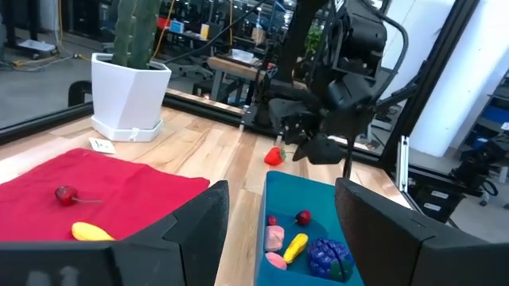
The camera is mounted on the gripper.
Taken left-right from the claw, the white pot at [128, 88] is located 23.6 cm left.
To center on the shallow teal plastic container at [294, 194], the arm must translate right.
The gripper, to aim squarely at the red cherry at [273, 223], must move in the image down.
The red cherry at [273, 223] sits 36.2 cm from the camera.
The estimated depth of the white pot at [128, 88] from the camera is 44.6 cm.
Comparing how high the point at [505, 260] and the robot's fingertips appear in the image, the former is lower.
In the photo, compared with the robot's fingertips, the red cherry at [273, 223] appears lower.
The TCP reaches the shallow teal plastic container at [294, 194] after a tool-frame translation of 4.8 cm right, 15.6 cm down and 26.1 cm forward.
